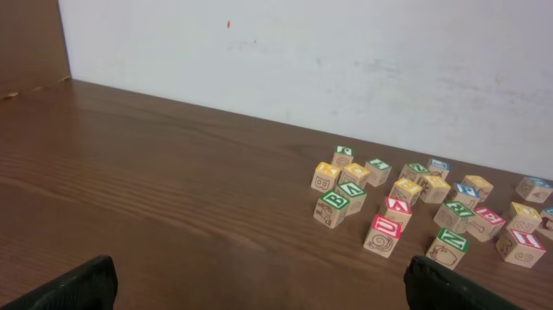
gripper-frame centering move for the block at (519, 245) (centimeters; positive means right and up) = (30.3, -16.3)
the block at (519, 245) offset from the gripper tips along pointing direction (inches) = 7.9
